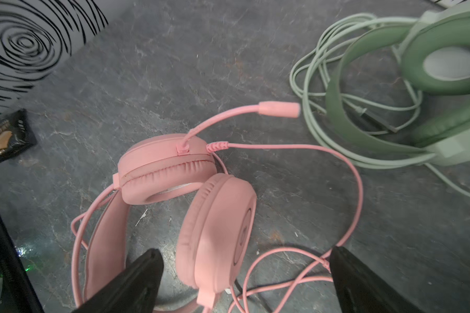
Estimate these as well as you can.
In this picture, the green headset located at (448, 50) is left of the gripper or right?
I'd say right.

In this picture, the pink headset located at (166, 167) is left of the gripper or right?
I'd say left.

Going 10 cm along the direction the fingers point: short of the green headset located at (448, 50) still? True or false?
true

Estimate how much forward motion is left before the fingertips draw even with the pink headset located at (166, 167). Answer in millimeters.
Close to 78 mm.

